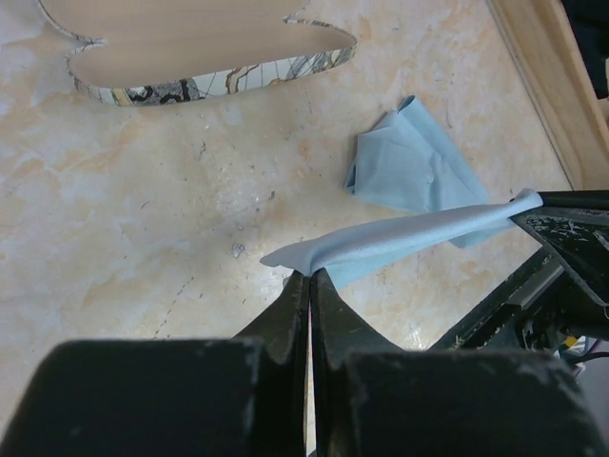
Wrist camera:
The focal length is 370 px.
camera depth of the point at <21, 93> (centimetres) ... 18
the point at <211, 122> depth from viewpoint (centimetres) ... 23
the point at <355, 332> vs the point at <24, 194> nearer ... point at <355, 332>
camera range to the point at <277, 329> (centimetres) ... 8
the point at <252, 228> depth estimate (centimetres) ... 24
